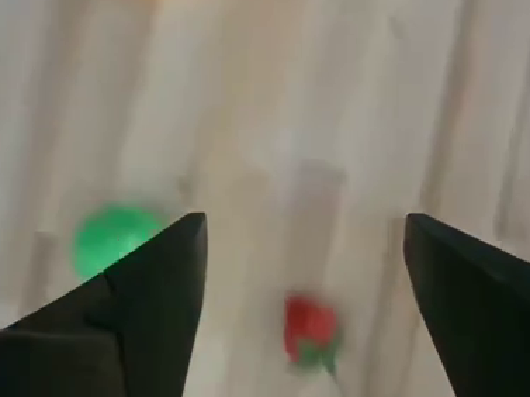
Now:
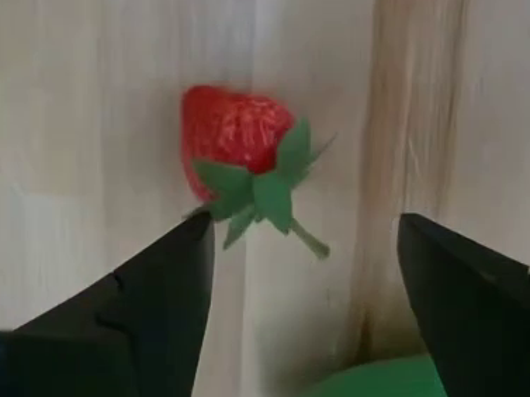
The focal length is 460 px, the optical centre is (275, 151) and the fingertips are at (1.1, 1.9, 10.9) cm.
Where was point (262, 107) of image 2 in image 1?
[327, 317]
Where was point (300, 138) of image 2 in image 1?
[341, 332]
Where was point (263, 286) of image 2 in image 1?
out of view
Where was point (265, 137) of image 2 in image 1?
[327, 332]
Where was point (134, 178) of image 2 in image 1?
[252, 334]
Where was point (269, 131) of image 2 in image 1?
[328, 327]
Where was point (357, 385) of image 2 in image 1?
out of view
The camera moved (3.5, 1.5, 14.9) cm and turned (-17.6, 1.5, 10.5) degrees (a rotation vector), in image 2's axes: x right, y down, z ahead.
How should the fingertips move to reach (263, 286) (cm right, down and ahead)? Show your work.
Same point in image 1: out of view, so can't triangulate
Depth: about 14.4 cm
Right of the camera = (x - centre x) * depth / focal length = (263 - 275) * 14.4 / 460 = -0.4 cm
Down from the camera = (y - centre y) * depth / focal length = (286 - 151) * 14.4 / 460 = 4.2 cm
Offset = (right, down, depth) - fingertips = (-0.4, 4.2, 14.4) - (1.1, 1.9, 10.9) = (-1.5, 2.3, 3.5) cm
Would the fingertips close on that exact spot? no
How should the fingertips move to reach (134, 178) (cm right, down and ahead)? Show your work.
Same point in image 1: (252, 334)
Lens distortion: small
With the camera's turn undone = (252, 334) rotated by (17.6, -1.5, -10.5) degrees = (261, 187)
Shift in x = 261 - 134 = 127 px
Pixels from centre = 261 - 275 = -14 px
Depth = (focal length * move right - pixels from centre * move ahead) / shift = (460 * 3.5 - (-14) * 14.9) / 127 = (1610 - (-208.6)) / 127 = 1818.6 / 127 = 14.3 cm
Right of the camera = (x - centre x) * depth / focal length = (134 - 275) * 14.3 / 460 = -4.4 cm
Down from the camera = (y - centre y) * depth / focal length = (178 - 151) * 14.3 / 460 = 0.8 cm
Offset = (right, down, depth) - fingertips = (-4.4, 0.8, 14.3) - (1.1, 1.9, 10.9) = (-5.5, -1.1, 3.4) cm
Would the fingertips close on that exact spot? no
